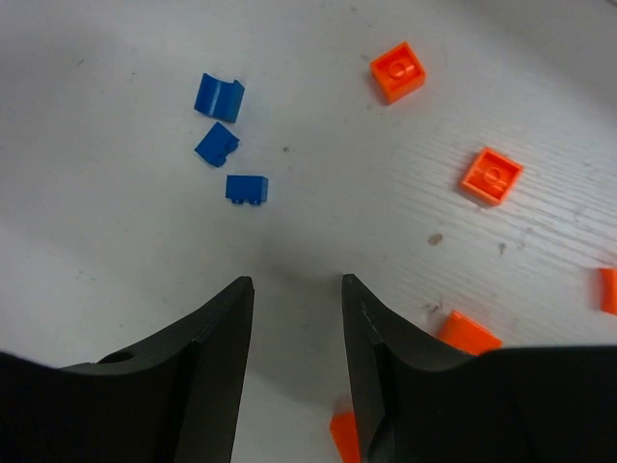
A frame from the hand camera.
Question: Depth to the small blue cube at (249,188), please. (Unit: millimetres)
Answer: 155

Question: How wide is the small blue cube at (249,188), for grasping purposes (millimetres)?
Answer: 10

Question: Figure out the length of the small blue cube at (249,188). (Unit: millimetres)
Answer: 17

